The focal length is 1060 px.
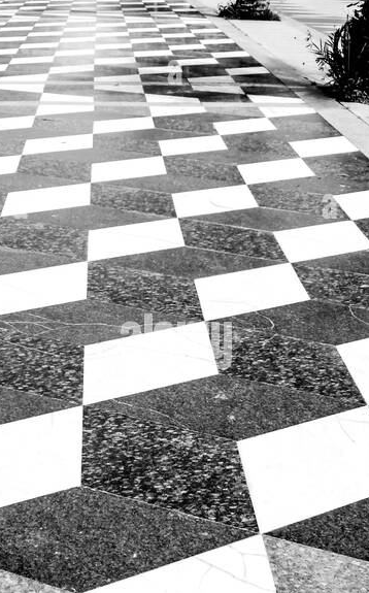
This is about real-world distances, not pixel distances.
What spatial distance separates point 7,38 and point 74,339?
10.1 metres

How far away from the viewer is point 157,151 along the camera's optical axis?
6809 millimetres

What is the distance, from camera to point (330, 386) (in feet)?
11.0

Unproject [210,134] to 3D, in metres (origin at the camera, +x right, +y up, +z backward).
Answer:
(0.18, 1.10, -7.41)

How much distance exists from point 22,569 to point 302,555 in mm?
645

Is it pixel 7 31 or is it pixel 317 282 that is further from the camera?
pixel 7 31

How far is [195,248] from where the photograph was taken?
15.8 feet

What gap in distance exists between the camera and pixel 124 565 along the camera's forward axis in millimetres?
2361

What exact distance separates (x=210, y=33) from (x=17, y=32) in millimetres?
2482

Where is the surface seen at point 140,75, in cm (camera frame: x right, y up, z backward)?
(-41, 204, -1010)

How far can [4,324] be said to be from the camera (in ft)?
12.5

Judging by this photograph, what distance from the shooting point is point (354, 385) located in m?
3.36

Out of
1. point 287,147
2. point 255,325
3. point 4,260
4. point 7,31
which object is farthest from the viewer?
point 7,31

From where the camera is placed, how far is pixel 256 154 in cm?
682

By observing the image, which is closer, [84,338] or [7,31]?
[84,338]

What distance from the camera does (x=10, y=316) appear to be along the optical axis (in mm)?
3902

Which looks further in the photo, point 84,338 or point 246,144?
point 246,144

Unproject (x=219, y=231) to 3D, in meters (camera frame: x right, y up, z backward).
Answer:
(0.16, 0.30, -5.06)

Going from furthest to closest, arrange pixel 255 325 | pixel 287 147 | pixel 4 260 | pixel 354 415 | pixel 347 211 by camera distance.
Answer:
pixel 287 147
pixel 347 211
pixel 4 260
pixel 255 325
pixel 354 415

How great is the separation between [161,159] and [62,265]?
2.22 metres

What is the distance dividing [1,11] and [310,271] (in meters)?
13.4

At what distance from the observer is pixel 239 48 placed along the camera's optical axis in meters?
12.5

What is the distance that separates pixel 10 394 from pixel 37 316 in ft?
2.33
